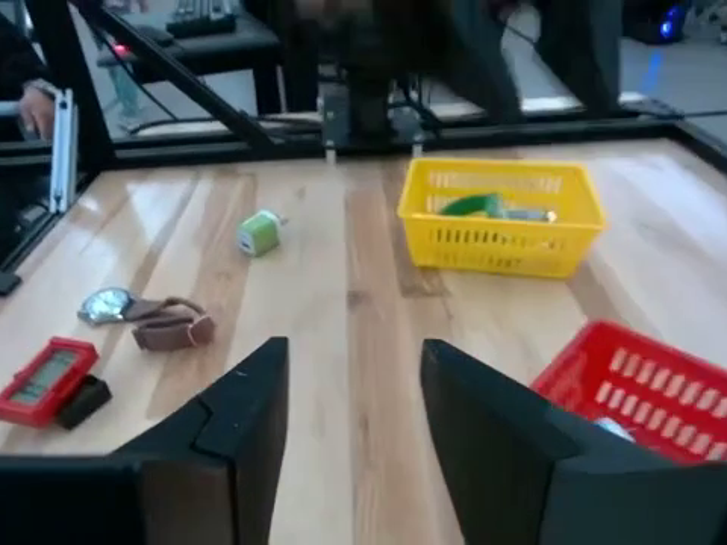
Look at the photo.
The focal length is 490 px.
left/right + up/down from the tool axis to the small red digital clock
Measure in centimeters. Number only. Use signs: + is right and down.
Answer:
[-18.4, +12.5]
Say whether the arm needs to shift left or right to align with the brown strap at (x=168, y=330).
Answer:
left
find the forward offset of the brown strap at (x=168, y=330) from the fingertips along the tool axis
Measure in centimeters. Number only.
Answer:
22.1
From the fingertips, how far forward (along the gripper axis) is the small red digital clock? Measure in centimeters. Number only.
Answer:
15.8
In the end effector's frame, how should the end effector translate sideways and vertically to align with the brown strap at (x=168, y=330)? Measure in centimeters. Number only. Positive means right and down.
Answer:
[-11.2, +10.7]
